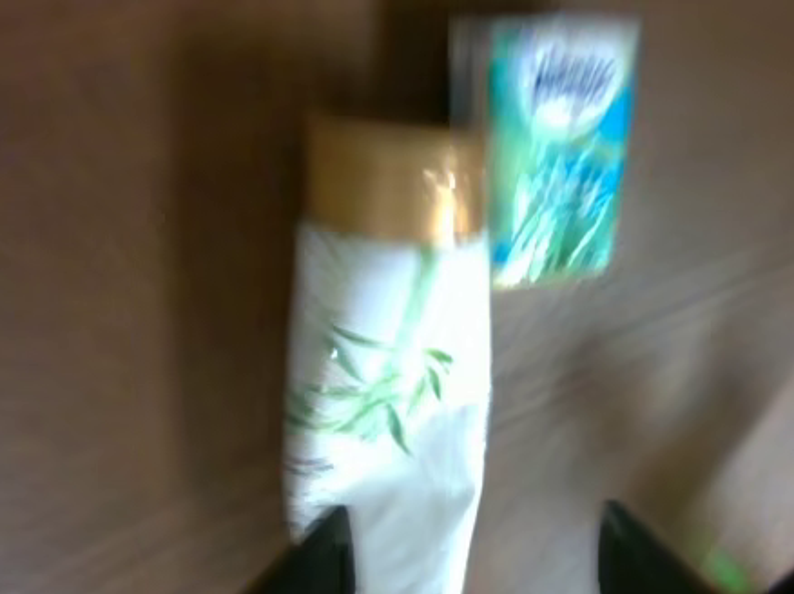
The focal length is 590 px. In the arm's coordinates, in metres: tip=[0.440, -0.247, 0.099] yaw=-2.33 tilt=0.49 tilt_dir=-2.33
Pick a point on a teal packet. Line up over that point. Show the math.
Teal packet: at (541, 69)
Where the gripper would land: (347, 351)
Error right in the image ≈ 0.058 m
Error up in the image ≈ 0.066 m
Image right, in the arm's axes = (cos(yaw), sin(yaw)) = (cos(-2.33), sin(-2.33)) = (-0.688, -0.725)
Image up, in the arm's axes = (-sin(yaw), cos(yaw)) = (0.725, -0.688)
Move = error right * image right + error up * image up = 0.058 * (-0.688, -0.725) + 0.066 * (0.725, -0.688) = (0.008, -0.087) m
Goal = tip + move = (0.440, -0.247) + (0.008, -0.087) = (0.448, -0.334) m
Length of the move = sqrt(0.008^2 + (-0.087)^2) = 0.087 m
Lined up before the move (within 0.02 m)? 0.087 >= 0.02, so no
